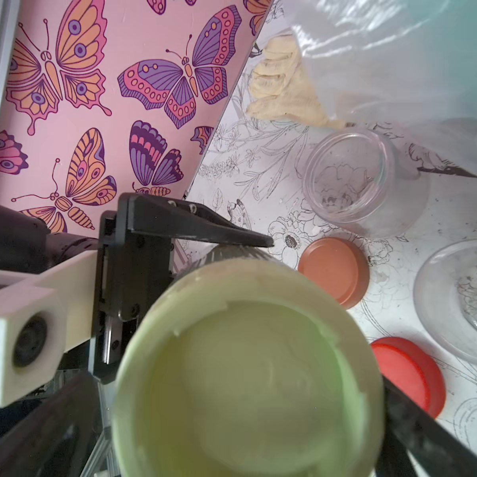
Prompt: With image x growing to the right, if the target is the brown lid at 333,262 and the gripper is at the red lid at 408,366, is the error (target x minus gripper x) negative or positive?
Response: Negative.

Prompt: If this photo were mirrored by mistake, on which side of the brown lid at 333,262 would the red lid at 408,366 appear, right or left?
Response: Left.

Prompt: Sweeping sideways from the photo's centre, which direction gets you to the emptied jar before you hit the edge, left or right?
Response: Right.

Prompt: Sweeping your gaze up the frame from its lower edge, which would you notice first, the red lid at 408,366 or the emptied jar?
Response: The red lid.

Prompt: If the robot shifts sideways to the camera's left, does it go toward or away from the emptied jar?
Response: Away from.

